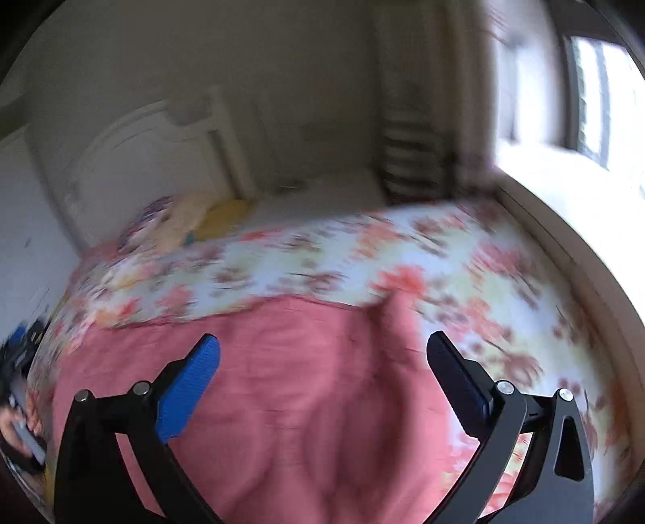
**Question:** In the actual world, the pink quilted padded garment seen at (282, 383) is how far from the spot at pixel (207, 112)? In cm, please.
**Answer:** As the crow flies, the pink quilted padded garment seen at (282, 383) to the spot at pixel (207, 112) is 111.9 centimetres.

**Question:** Has the spot at pixel (423, 103) got more than 110 centimetres of space between it and the camera?
**Answer:** No.

**Question:** Estimate the true distance between the spot at pixel (345, 274) and the spot at pixel (264, 382). In cm, please.
**Answer:** The spot at pixel (345, 274) and the spot at pixel (264, 382) sit about 17.8 centimetres from each other.

**Question:** Depth to the pink quilted padded garment seen at (282, 383), please. In cm, please.
**Answer:** The photo places the pink quilted padded garment seen at (282, 383) at a depth of 21.0 centimetres.

**Question:** How far is the spot at pixel (264, 382) from me, looking through this camera? In cm, please.
**Answer:** The spot at pixel (264, 382) sits 21.5 centimetres from the camera.

